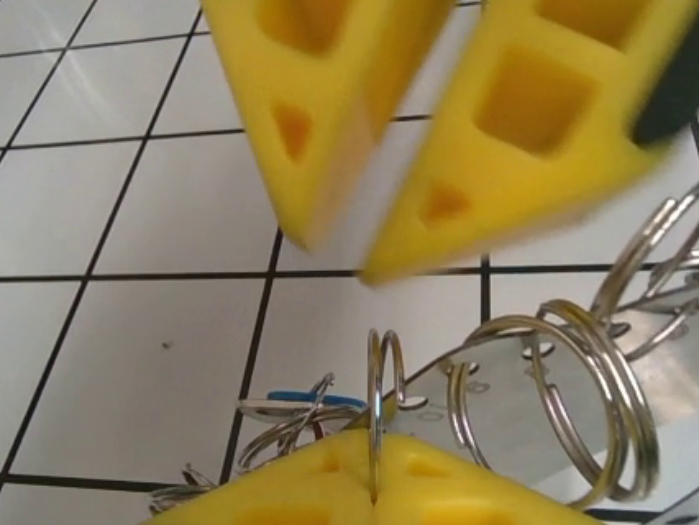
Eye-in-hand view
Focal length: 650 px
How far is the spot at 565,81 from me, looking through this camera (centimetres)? 7.0
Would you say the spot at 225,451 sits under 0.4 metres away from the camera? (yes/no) Yes
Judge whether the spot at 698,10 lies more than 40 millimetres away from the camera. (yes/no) Yes
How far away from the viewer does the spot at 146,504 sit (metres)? 0.259
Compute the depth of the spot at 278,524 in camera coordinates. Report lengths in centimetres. 7.4
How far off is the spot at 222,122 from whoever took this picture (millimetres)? 382
